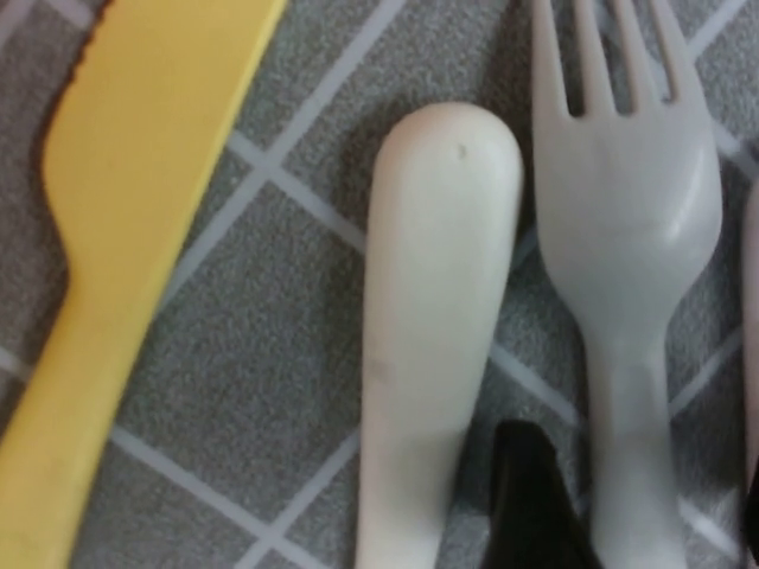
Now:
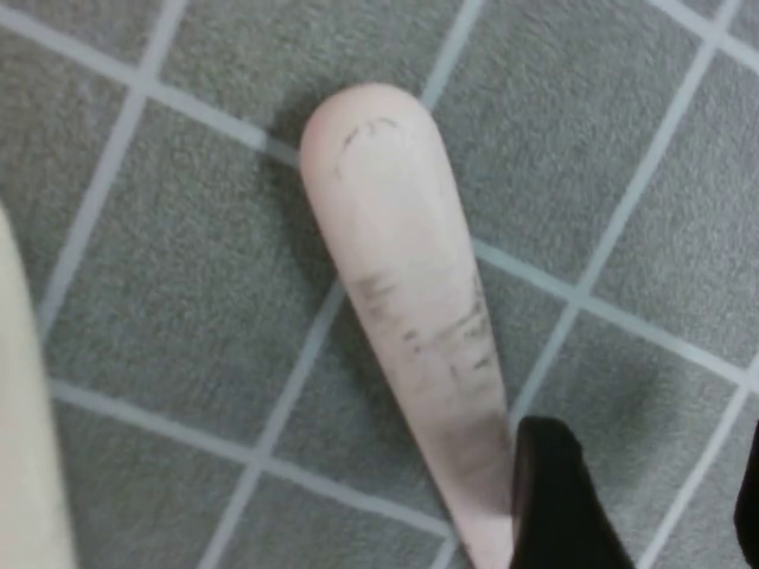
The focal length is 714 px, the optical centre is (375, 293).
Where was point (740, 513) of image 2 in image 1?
on the gripper
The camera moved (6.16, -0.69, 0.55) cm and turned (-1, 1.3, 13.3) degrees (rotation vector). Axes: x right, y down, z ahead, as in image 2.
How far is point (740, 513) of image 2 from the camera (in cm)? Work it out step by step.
Same point in image 1: it moves with the camera, so can't triangulate
Depth ≈ 11.5 cm
